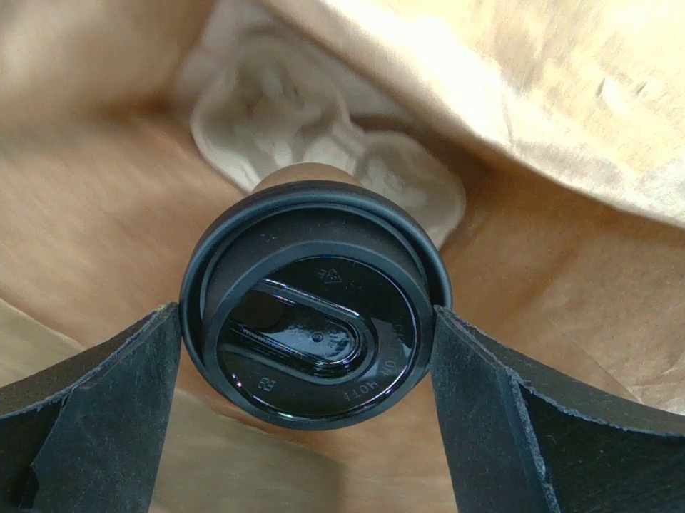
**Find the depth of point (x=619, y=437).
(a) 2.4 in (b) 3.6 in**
a

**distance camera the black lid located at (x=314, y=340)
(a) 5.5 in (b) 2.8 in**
a

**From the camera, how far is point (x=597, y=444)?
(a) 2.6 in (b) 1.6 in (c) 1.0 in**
a

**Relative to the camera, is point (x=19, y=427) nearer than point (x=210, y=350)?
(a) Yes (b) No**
a

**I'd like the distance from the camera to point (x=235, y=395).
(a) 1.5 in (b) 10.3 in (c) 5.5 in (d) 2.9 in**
c

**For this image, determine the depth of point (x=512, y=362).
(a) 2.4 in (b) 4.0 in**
b

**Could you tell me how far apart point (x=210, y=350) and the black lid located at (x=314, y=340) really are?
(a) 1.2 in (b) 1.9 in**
a

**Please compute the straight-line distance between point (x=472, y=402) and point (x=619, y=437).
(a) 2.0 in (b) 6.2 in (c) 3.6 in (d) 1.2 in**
a

